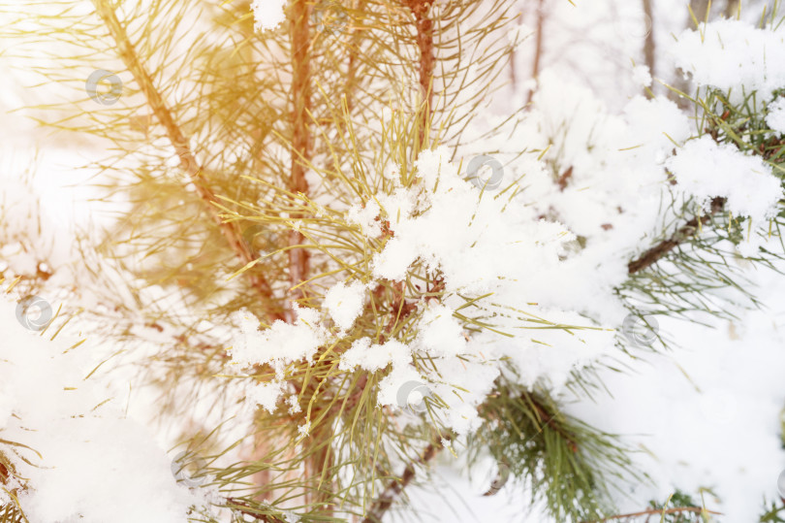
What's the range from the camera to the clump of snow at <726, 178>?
45 centimetres from the camera.

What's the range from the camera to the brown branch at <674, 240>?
54 centimetres from the camera.

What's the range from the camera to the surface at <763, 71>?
44 centimetres from the camera.

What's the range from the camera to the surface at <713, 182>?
45 centimetres from the camera.

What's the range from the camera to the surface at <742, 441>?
73 centimetres from the camera.

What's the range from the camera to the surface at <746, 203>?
44 centimetres from the camera.

